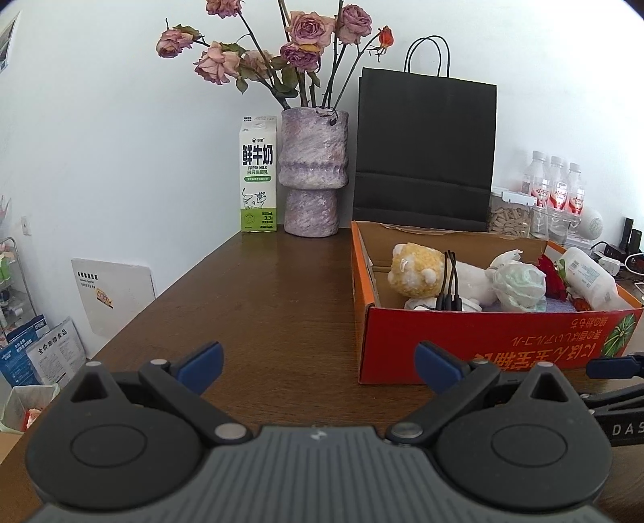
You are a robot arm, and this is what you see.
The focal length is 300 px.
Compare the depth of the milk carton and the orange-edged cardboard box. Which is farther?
milk carton
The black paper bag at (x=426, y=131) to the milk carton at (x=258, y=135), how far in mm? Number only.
310
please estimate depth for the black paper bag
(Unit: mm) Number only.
468
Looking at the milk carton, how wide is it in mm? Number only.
69
